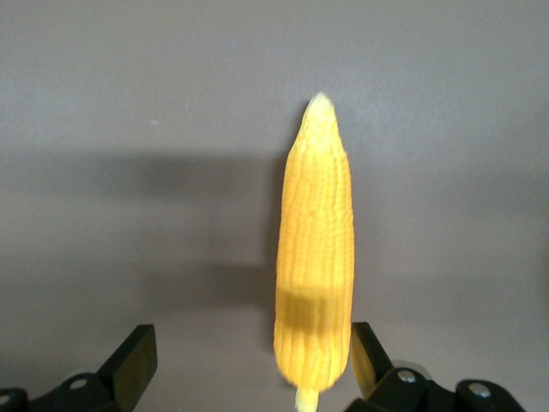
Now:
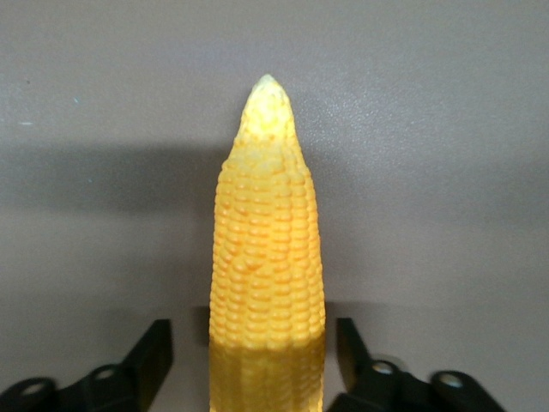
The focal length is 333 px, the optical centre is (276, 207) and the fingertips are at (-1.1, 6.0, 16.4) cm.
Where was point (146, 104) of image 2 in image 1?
[233, 109]
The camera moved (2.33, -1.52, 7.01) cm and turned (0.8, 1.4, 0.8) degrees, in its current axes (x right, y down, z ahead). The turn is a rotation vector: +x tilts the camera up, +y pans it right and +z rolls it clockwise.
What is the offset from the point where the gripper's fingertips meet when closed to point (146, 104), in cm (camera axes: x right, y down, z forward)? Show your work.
Same point in image 1: (233, 109)
Lens distortion: small
Without the rotation = (233, 109) rotated by (-0.8, -1.4, -0.8) degrees = (224, 114)
Parallax in x = 224 − 146 = 78 px
Pixels from centre = 224 − 276 = -52 px
Depth = (focal length × move right − pixels from centre × move ahead) ÷ parallax = (333 × 2.33 − (-52) × 7.01) ÷ 78 = (775.89 − (-364.52)) ÷ 78 = 1140.41 ÷ 78 = 14.6 cm
Right of the camera = (x − centre x) × depth ÷ focal length = (146 − 276) × 14.6 ÷ 333 = -5.7 cm
Down from the camera = (y − centre y) × depth ÷ focal length = (104 − 207) × 14.6 ÷ 333 = -4.5 cm
Offset = (right, down, depth) − fingertips = (-5.7, -4.5, 14.6) − (-1.1, 6.0, 16.4) = (-4.6, -10.5, -1.8) cm
If I closed now, would that point be between the fingertips? no
